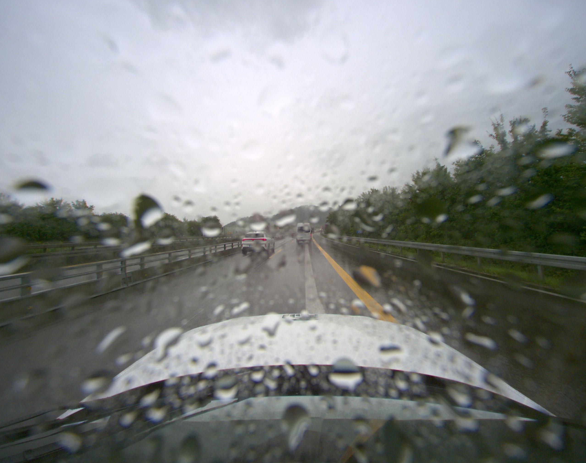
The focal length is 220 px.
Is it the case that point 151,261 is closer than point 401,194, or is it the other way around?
point 151,261

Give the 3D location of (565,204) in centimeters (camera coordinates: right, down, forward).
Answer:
(1044, -100, 825)

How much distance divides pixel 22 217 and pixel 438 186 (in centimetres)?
5035

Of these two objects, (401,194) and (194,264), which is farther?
(401,194)

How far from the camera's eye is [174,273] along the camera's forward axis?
351 inches

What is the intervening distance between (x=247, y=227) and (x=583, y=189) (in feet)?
53.3

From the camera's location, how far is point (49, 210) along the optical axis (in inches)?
1363

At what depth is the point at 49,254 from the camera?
11.3m

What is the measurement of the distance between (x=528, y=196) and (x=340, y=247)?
51.7ft

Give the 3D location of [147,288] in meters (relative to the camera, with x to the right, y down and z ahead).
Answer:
(-4.77, 1.85, 7.40)

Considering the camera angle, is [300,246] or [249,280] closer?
[249,280]

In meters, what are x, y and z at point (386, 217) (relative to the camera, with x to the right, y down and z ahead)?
(10.71, -1.55, 24.99)

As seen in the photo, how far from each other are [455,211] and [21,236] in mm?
48664

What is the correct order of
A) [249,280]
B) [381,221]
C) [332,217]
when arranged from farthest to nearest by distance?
[332,217], [381,221], [249,280]

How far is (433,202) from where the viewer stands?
16022 millimetres

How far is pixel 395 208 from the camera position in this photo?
24.0 m

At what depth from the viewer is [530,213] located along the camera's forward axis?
382 inches

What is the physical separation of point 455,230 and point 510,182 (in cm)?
387

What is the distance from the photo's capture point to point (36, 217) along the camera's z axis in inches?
1311

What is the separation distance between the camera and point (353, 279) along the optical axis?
677 centimetres

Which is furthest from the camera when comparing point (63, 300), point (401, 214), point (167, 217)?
point (167, 217)

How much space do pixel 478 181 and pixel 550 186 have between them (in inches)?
211

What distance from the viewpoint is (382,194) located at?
2606 centimetres
